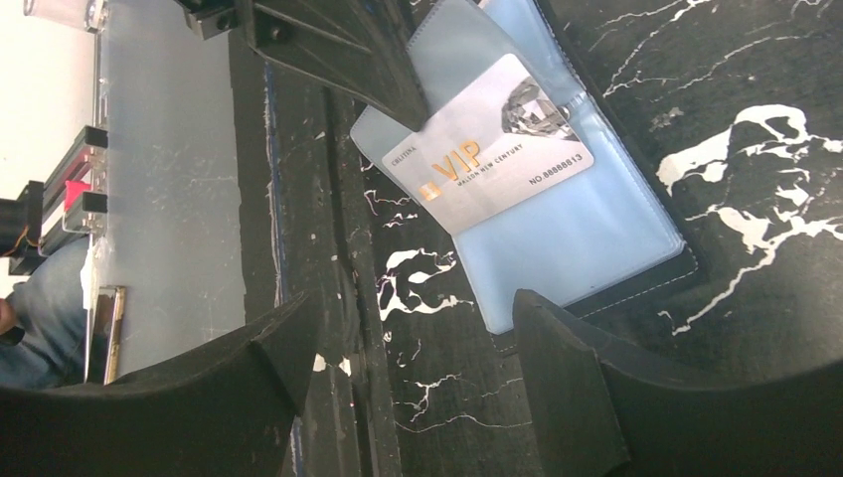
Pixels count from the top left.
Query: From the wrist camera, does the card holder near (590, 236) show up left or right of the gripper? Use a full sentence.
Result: Horizontally, the card holder near (590, 236) is offset from the gripper to the right.
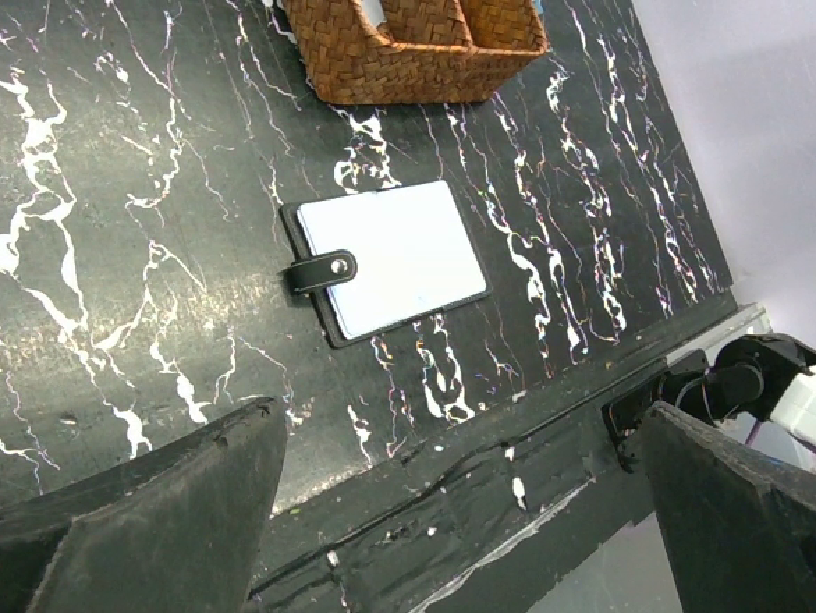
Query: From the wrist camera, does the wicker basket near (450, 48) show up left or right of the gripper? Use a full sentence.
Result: Horizontally, the wicker basket near (450, 48) is offset from the gripper to the left.
